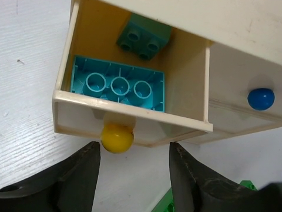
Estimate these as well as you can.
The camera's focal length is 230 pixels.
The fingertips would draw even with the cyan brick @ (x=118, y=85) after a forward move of 35 mm.
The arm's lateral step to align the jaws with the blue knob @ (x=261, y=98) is 97 mm right.
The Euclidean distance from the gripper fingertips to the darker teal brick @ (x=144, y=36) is 76 mm.
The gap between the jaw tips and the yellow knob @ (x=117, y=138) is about 21 mm.
